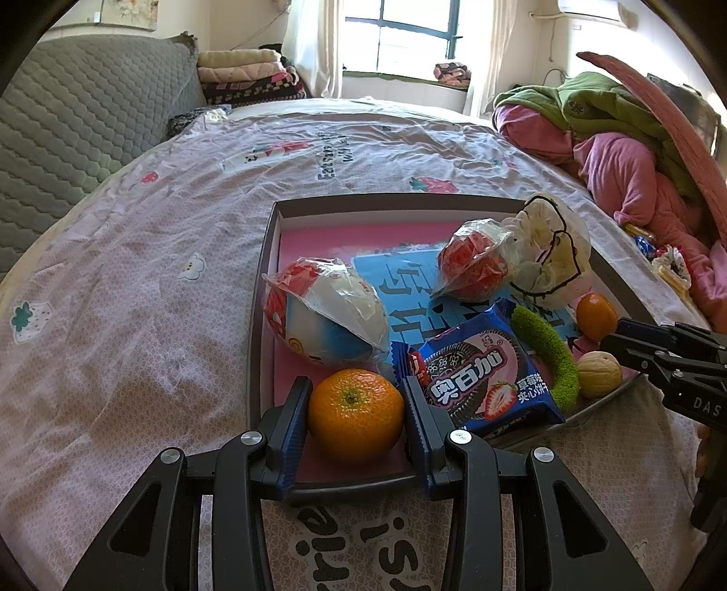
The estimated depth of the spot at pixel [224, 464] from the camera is 6.1 cm.
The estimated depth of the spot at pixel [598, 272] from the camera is 20.4 cm.
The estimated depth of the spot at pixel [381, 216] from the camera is 25.5 cm.
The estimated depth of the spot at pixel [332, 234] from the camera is 24.1 cm.
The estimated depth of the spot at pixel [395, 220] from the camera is 25.8 cm.
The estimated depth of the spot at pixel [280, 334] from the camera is 13.3 cm.
